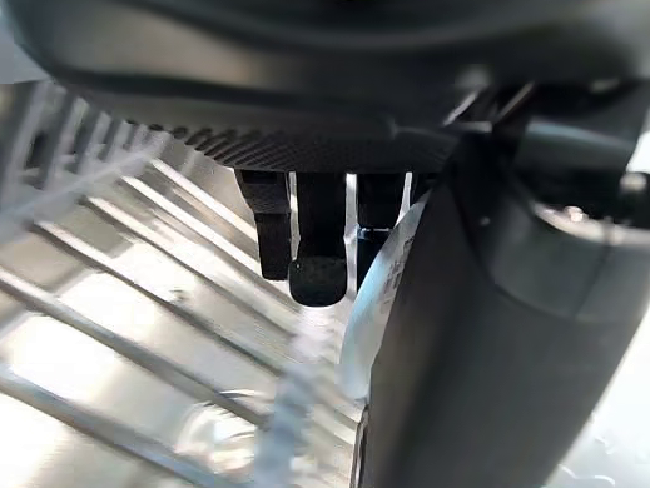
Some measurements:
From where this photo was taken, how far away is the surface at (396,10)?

approx. 1.5 inches

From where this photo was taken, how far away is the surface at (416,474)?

approx. 2.3 inches

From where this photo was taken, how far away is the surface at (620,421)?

approx. 2.9 inches

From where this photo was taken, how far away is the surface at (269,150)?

approx. 3.1 inches

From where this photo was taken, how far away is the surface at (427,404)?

approx. 2.0 inches

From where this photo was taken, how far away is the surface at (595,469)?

approx. 3.0 inches

